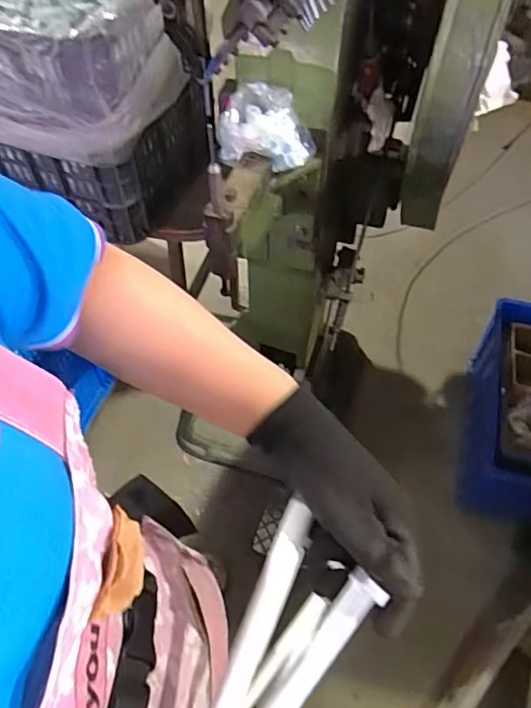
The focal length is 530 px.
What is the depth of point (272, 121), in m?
0.76
